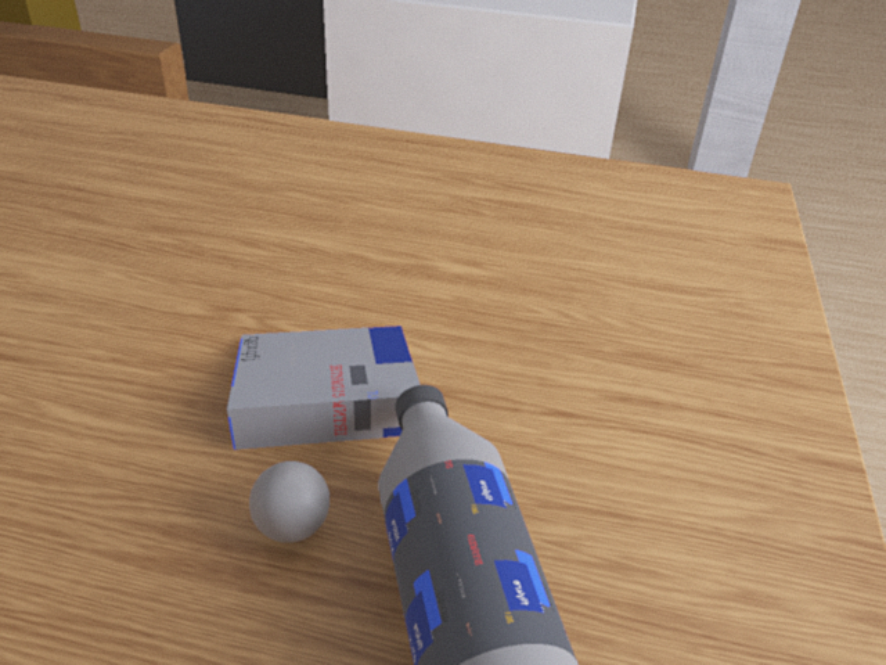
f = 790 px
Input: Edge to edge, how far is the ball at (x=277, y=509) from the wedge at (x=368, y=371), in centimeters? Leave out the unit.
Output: 4.2
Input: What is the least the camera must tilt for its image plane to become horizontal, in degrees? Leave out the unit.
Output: 53
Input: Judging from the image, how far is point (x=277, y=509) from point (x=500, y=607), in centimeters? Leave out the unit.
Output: 13.6
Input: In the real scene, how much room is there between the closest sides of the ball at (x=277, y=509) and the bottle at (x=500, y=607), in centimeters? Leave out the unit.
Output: 2.7
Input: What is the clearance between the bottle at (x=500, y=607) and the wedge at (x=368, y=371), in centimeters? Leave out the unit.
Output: 0.8
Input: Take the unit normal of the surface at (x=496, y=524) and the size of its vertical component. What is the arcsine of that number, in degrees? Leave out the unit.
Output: 70
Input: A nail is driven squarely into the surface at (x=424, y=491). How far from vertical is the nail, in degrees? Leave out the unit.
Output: 30
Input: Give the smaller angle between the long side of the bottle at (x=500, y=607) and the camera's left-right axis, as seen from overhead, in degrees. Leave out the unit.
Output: 78
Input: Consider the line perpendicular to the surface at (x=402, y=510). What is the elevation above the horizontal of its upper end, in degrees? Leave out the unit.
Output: 35
